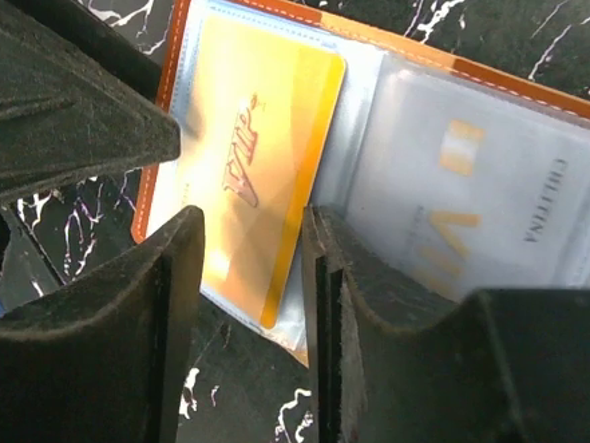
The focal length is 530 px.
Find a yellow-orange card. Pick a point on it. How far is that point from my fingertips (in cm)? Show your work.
Where the fingertips would meet: pixel (251, 214), depth ≈ 14.9 cm
Yellow-orange card: pixel (257, 95), depth ≈ 15.2 cm
Ahead = object depth - fingertip depth = 15.2 - 14.9 = 0.3 cm
Right of the fingertips ≈ 0.1 cm
Down from the fingertips ≈ -3.4 cm
Distance = √(ahead² + right² + down²) = √(0.3² + 0.1² + (-3.4)²) = 3.4 cm
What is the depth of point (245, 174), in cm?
15.8
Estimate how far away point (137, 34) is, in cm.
20.4
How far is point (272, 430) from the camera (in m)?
0.18
